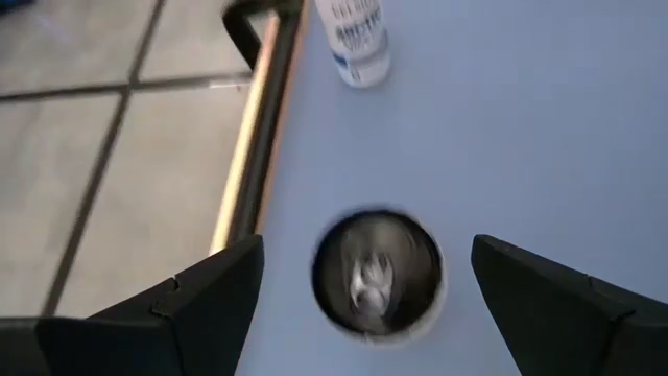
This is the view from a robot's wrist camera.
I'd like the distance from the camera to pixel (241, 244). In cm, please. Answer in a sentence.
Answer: Pixel (241, 244) has a depth from the camera of 9.6 cm.
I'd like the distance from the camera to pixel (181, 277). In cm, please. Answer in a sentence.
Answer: Pixel (181, 277) has a depth from the camera of 7.5 cm.
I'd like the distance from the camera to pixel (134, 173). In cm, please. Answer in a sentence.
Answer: Pixel (134, 173) has a depth from the camera of 149.5 cm.
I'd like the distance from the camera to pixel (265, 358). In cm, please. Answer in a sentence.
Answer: Pixel (265, 358) has a depth from the camera of 28.5 cm.
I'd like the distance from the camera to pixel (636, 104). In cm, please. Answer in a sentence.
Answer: Pixel (636, 104) has a depth from the camera of 28.5 cm.
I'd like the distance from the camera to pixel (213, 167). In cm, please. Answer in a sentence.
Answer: Pixel (213, 167) has a depth from the camera of 139.9 cm.
